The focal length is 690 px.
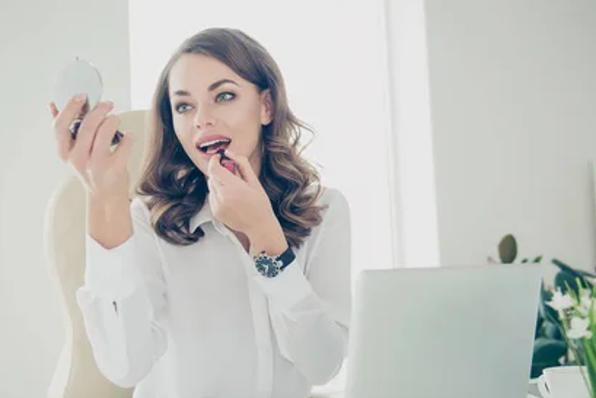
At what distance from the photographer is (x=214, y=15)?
9.17 ft

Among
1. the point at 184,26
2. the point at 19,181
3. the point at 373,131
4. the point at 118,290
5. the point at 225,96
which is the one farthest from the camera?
the point at 373,131

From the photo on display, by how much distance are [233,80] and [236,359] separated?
1.84 ft

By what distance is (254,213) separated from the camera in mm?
1190

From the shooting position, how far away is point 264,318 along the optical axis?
1.32 metres

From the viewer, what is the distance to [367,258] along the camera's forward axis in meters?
3.21

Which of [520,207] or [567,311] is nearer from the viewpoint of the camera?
[567,311]

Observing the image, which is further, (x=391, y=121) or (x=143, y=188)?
(x=391, y=121)

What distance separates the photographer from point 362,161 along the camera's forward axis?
129 inches

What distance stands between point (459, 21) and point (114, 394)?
2.54m

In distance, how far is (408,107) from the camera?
10.8ft

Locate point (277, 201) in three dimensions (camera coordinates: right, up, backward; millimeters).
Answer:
(-44, -6, -1490)

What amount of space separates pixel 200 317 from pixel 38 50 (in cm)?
131

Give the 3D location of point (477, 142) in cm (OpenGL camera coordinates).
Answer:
(82, 26, -327)

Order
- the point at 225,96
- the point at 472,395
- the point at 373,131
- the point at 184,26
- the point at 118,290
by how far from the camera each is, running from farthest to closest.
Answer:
the point at 373,131 > the point at 184,26 > the point at 225,96 > the point at 118,290 > the point at 472,395

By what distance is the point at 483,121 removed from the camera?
3307 millimetres

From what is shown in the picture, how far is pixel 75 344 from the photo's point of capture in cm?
135

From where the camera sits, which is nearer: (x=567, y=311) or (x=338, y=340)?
(x=567, y=311)

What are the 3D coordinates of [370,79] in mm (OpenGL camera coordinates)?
(346, 570, -3362)

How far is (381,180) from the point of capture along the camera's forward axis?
333 cm

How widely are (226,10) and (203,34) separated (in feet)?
4.76

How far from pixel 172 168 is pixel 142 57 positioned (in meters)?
1.16

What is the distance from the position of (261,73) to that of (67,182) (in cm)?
47
